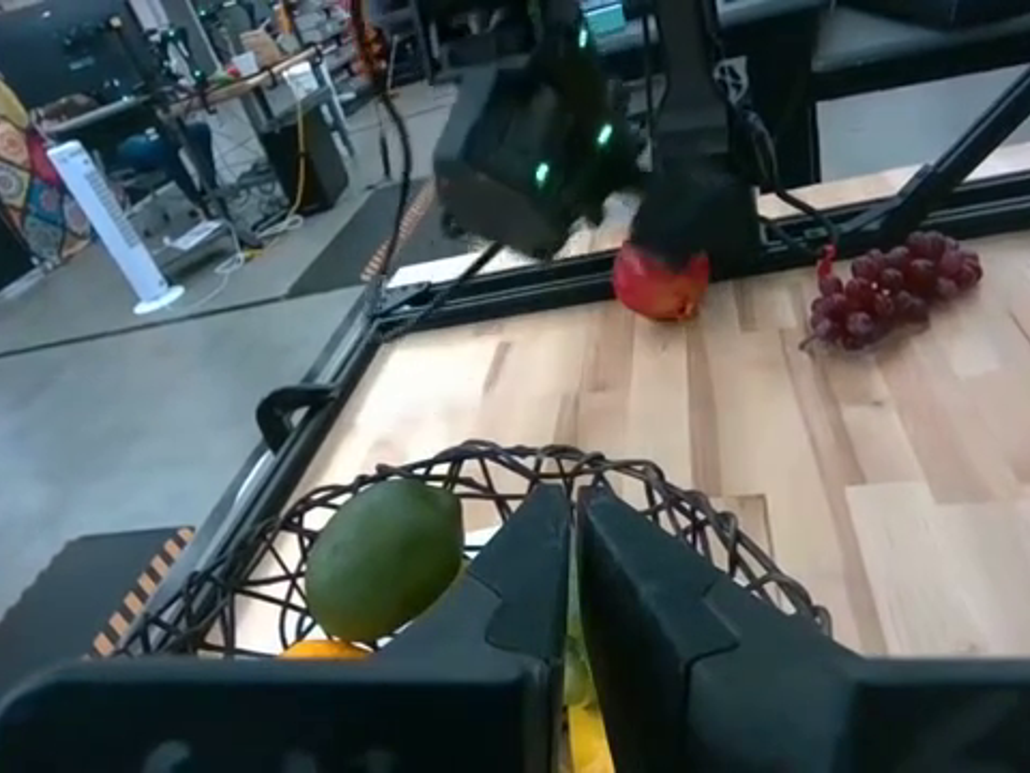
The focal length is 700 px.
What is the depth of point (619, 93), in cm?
39.8
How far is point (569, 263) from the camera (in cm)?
70.7
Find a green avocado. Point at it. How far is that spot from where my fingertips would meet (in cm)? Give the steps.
Where the fingertips would meet: pixel (572, 514), depth ≈ 11.0 cm
Green avocado: pixel (385, 557), depth ≈ 31.1 cm
Ahead = object depth − fingertip depth = 31.1 − 11.0 = 20.1 cm
Right of the fingertips ≈ -6.5 cm
Down from the fingertips ≈ 5.4 cm
Total distance = √(ahead² + right² + down²) = √(20.1² + (-6.5)² + 5.4²) = 21.8 cm
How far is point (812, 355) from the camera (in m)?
0.510
